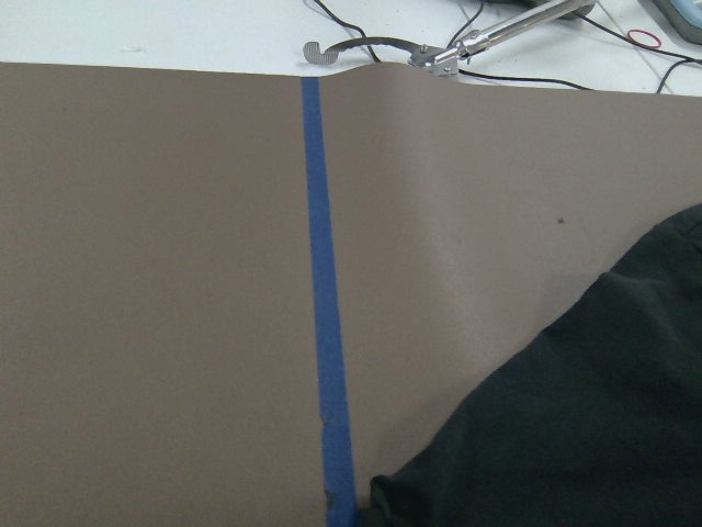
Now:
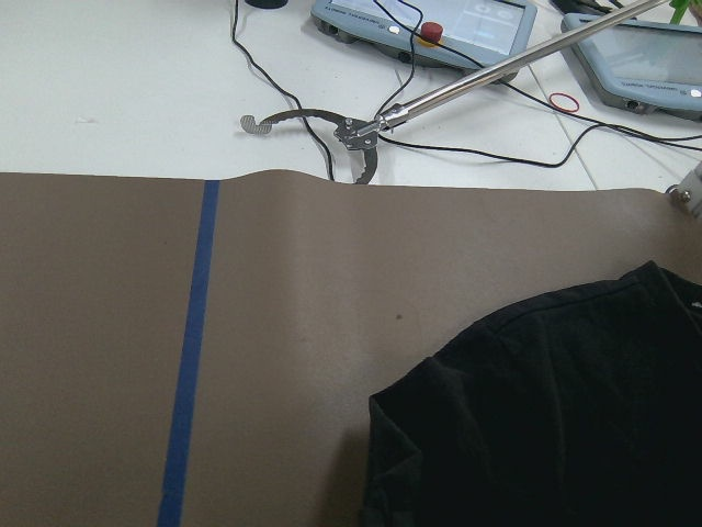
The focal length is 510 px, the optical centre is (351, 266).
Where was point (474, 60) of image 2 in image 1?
out of view
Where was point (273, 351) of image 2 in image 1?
[422, 256]
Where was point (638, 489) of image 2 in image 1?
out of view
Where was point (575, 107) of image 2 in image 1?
[656, 43]
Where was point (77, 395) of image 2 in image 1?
[191, 303]
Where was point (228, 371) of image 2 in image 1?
[373, 277]
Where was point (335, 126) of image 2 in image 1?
[408, 54]
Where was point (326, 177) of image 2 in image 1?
hidden
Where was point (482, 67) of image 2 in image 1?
out of view
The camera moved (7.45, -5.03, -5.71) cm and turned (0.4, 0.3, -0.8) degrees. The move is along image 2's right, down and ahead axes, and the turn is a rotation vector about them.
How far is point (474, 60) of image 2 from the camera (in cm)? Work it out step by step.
In image 1: out of view, so can't triangulate
Depth ≈ 65.3 cm
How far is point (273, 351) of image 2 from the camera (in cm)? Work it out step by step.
In image 1: (422, 256)
Lens distortion: small
With the camera's turn undone = (422, 256) rotated by (-0.4, -0.3, 0.8) degrees = (419, 261)
Disparity in x = 419 - 273 = 146 px
Pixels from centre = 419 - 351 = 68 px
Depth = (focal length · move right - pixels from centre · move ahead) / disparity = (510 · 7.45 - 68 · (-5.71)) / 146 = (3799.5 - (-388.28)) / 146 = 4187.78 / 146 = 28.7 cm
